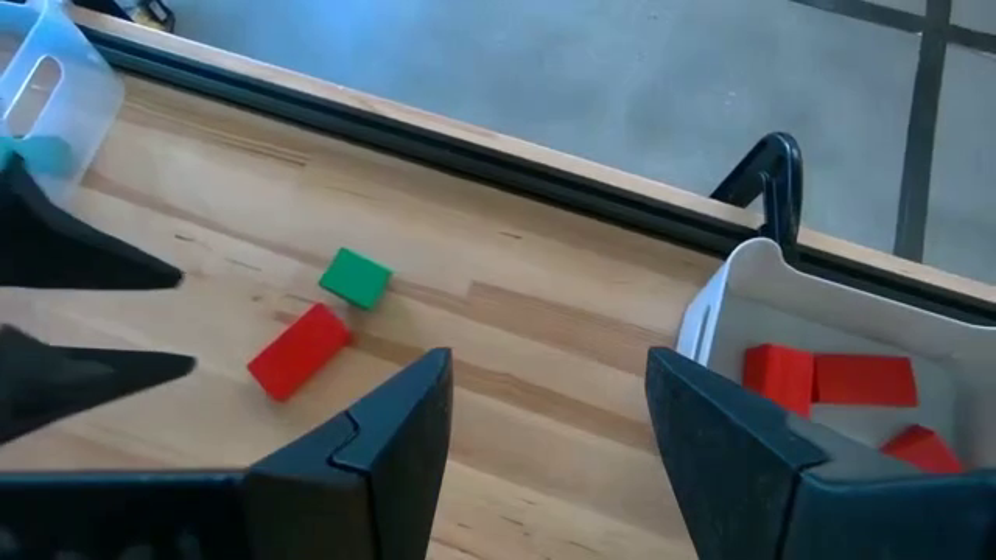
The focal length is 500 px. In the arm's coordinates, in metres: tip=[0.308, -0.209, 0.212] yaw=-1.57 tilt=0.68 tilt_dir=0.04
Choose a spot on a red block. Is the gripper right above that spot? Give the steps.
Red block: pixel (313, 339)
Where the gripper would land: (536, 421)
Gap right in the image ≈ -0.143 m
Gap up in the image ≈ 0.049 m
Image right, in the arm's axes = (cos(yaw), sin(yaw)) = (cos(-1.57), sin(-1.57)) = (0.001, -1.000)
Image up, in the arm's axes = (-sin(yaw), cos(yaw)) = (1.000, 0.001)
Move = gap right × image right + gap up × image up = -0.143 × (0.001, -1.000) + 0.049 × (1.000, 0.001) = (0.049, 0.143) m
Target = tip + move = (0.308, -0.209) + (0.049, 0.143) = (0.357, -0.066) m
Distance to move = √(0.049² + 0.143²) = 0.151 m
Lined up (within 0.02 m)? 0.151 ≥ 0.02, so no
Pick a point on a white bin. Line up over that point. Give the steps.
White bin: pixel (763, 304)
Where the gripper would land: (536, 421)
Gap right in the image ≈ 0.156 m
Gap up in the image ≈ 0.077 m
Image right, in the arm's axes = (cos(yaw), sin(yaw)) = (cos(-1.57), sin(-1.57)) = (0.001, -1.000)
Image up, in the arm's axes = (-sin(yaw), cos(yaw)) = (1.000, 0.001)
Move = gap right × image right + gap up × image up = 0.156 × (0.001, -1.000) + 0.077 × (1.000, 0.001) = (0.077, -0.156) m
Target = tip + move = (0.308, -0.209) + (0.077, -0.156) = (0.385, -0.365) m
Distance to move = √(0.077² + (-0.156)²) = 0.174 m
Lined up before moving (within 0.02 m)? 0.174 ≥ 0.02, so no
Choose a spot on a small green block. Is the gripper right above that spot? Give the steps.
Small green block: pixel (354, 279)
Where the gripper would land: (536, 421)
Gap right in the image ≈ -0.118 m
Gap up in the image ≈ 0.088 m
Image right, in the arm's axes = (cos(yaw), sin(yaw)) = (cos(-1.57), sin(-1.57)) = (0.001, -1.000)
Image up, in the arm's axes = (-sin(yaw), cos(yaw)) = (1.000, 0.001)
Move = gap right × image right + gap up × image up = -0.118 × (0.001, -1.000) + 0.088 × (1.000, 0.001) = (0.088, 0.118) m
Target = tip + move = (0.308, -0.209) + (0.088, 0.118) = (0.396, -0.091) m
Distance to move = √(0.088² + 0.118²) = 0.147 m
Lined up (within 0.02 m)? 0.147 ≥ 0.02, so no
